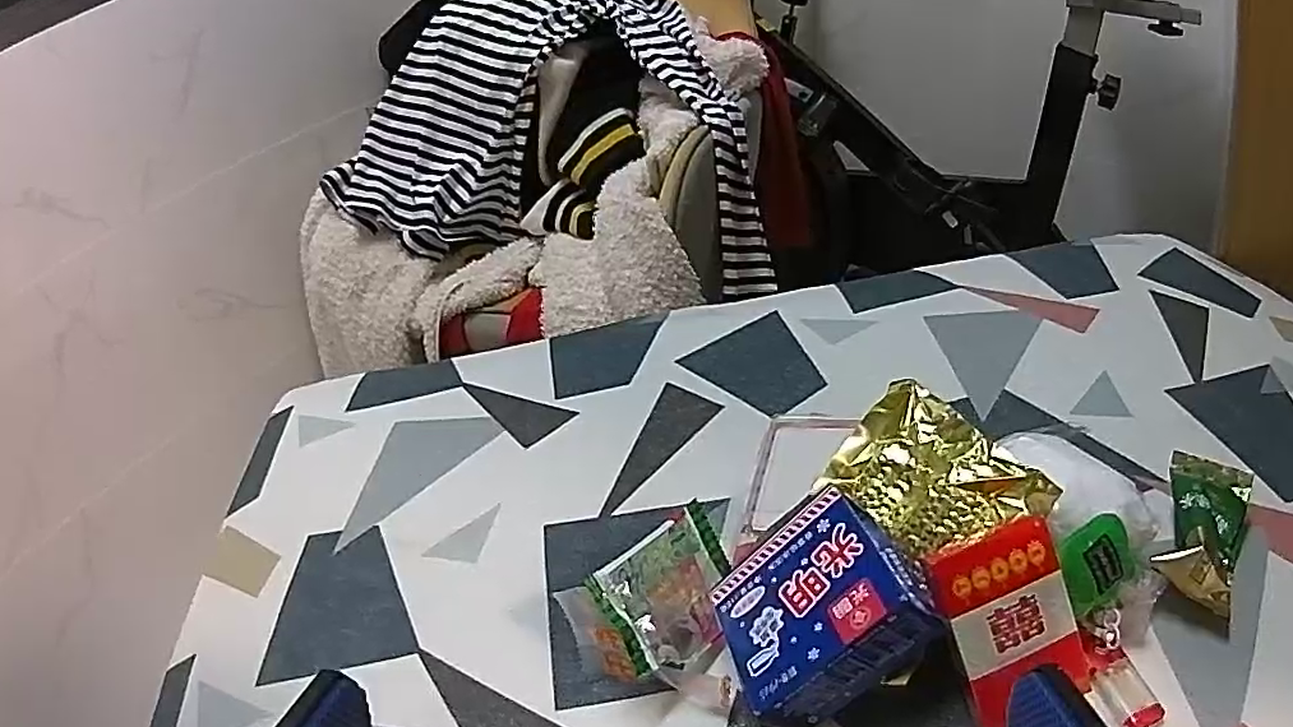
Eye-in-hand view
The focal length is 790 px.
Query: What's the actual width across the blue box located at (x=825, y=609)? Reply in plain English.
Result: I'd estimate 0.088 m.
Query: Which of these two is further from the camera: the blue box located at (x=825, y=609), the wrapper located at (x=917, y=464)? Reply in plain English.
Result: the wrapper
